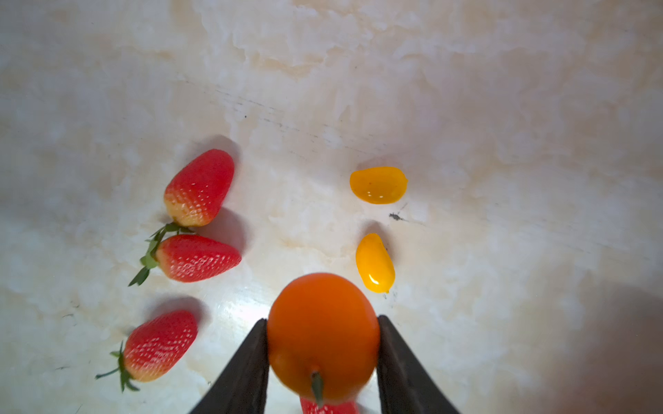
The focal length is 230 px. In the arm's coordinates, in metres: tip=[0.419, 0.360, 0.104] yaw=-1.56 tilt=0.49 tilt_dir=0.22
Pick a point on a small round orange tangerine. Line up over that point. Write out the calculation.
Small round orange tangerine: at (323, 328)
Where the gripper would land: (325, 332)
Gap right in the picture ≈ 0.001 m
Gap up in the picture ≈ 0.010 m
Picture right, in the arm's axes = (cos(yaw), sin(yaw)) = (cos(-1.56), sin(-1.56)) = (0.011, -1.000)
Picture up, in the arm's axes = (-sin(yaw), cos(yaw)) = (1.000, 0.011)
Move = gap right × picture right + gap up × picture up = 0.001 × (0.011, -1.000) + 0.010 × (1.000, 0.011) = (0.010, -0.001) m
New position = tip + move = (0.419, 0.360) + (0.010, -0.001) = (0.429, 0.359) m
Length of the move = √(0.010² + (-0.001)²) = 0.010 m
Already lined up (within 0.02 m)? 0.010 < 0.02, so yes
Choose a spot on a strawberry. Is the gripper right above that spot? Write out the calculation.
Strawberry: at (160, 341)
Where the gripper would land: (325, 332)
Gap right in the picture ≈ -0.134 m
Gap up in the picture ≈ -0.050 m
Picture right, in the arm's axes = (cos(yaw), sin(yaw)) = (cos(-1.56), sin(-1.56)) = (0.011, -1.000)
Picture up, in the arm's axes = (-sin(yaw), cos(yaw)) = (1.000, 0.011)
Move = gap right × picture right + gap up × picture up = -0.134 × (0.011, -1.000) + (-0.050) × (1.000, 0.011) = (-0.051, 0.133) m
New position = tip + move = (0.419, 0.360) + (-0.051, 0.133) = (0.368, 0.493) m
Length of the move = √((-0.051)² + 0.133²) = 0.142 m
Lined up (within 0.02 m)? 0.142 ≥ 0.02, so no
